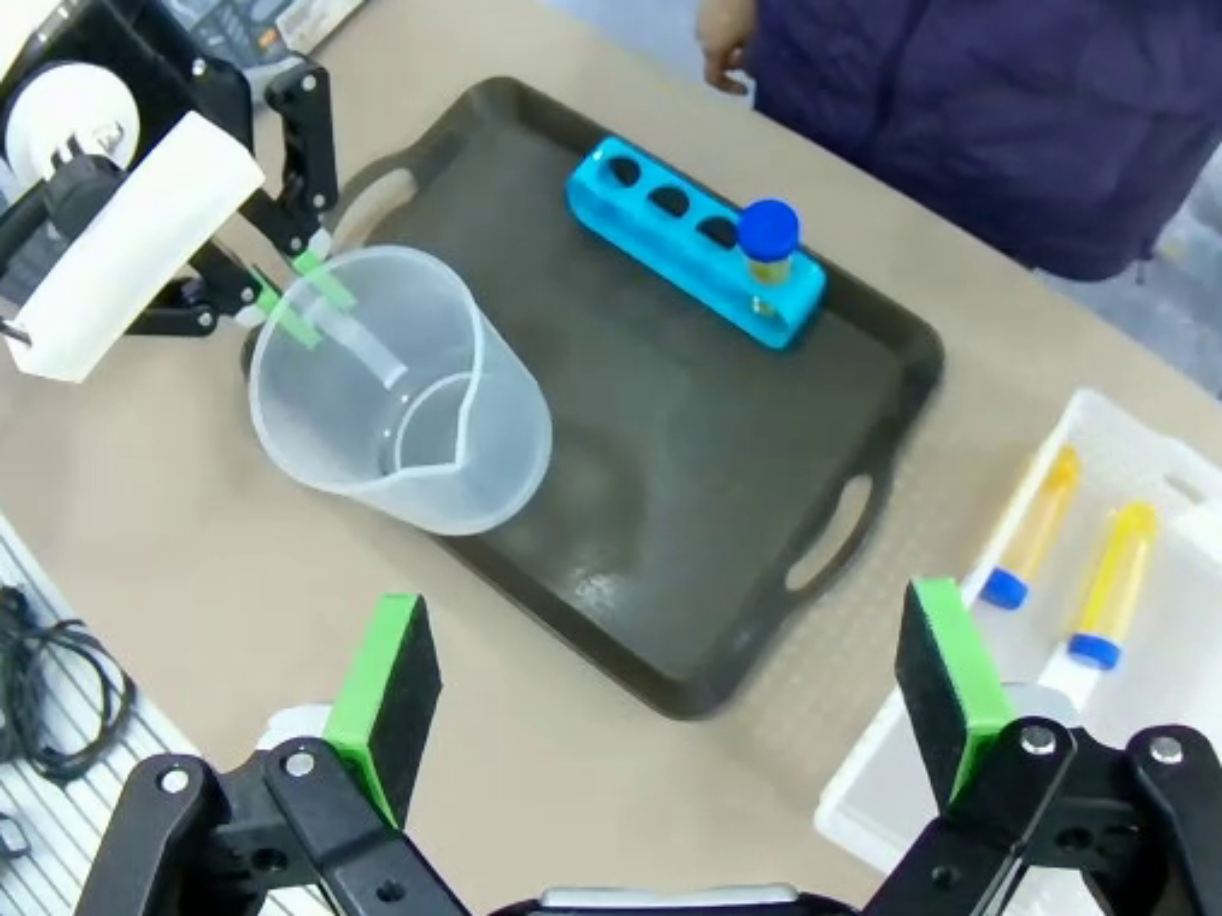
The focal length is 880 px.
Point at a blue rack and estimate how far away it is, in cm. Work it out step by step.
Pixel: (661, 220)
Opposite edges: (581, 164), (810, 316)
Size in the image = sqrt((810 - 581)**2 + (316 - 164)**2) = 275 px
True size ~ 17.4 cm
Depth = focal length * true size / size in the image = 880 * 17.4 / 275 = 55.7 cm
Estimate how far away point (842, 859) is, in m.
0.45
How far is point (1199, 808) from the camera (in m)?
0.08
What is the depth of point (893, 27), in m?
0.56
